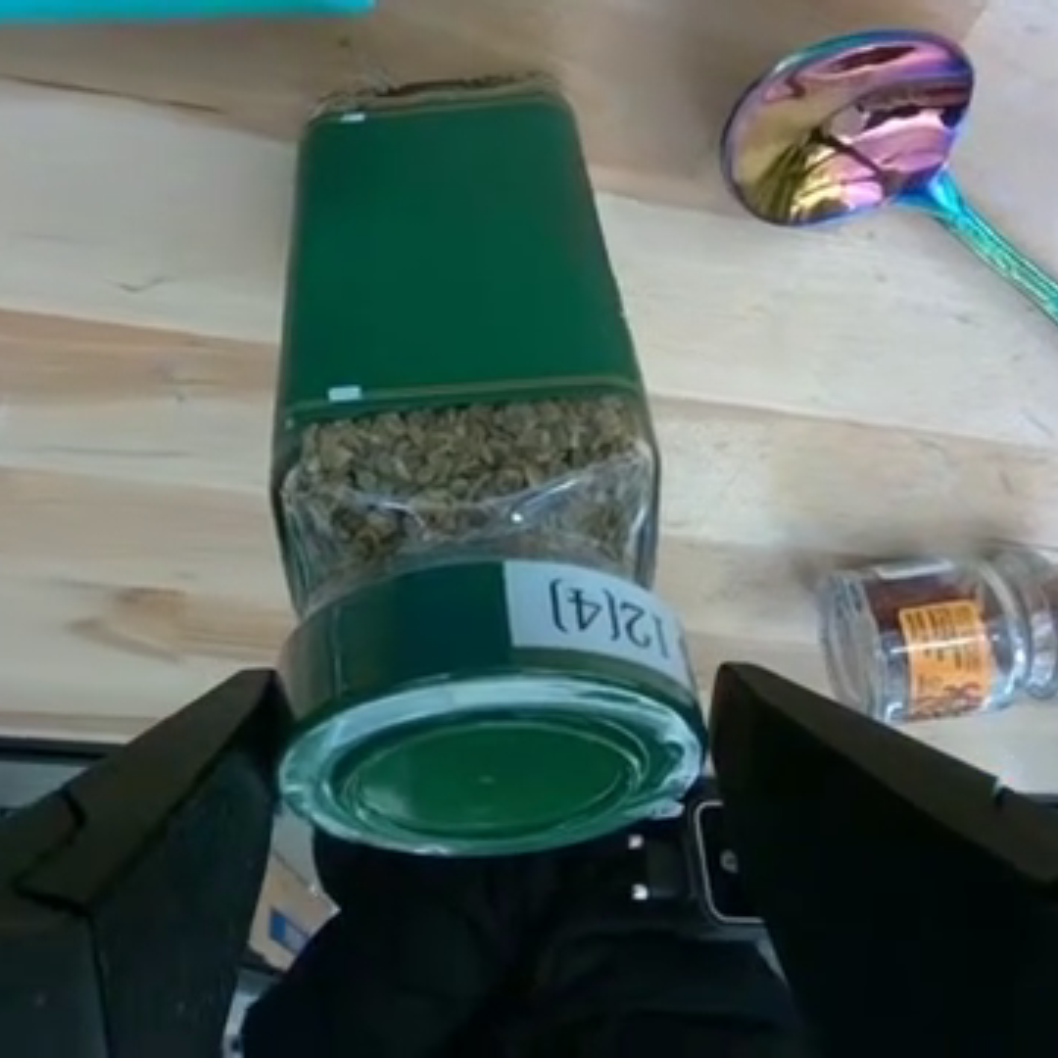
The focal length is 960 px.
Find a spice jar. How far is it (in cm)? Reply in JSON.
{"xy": [953, 636], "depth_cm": 22.9}
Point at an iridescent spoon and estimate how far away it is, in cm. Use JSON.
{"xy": [844, 121], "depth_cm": 13.7}
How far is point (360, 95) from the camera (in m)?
0.146
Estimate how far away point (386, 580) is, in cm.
9.1
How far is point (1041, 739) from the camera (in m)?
0.349
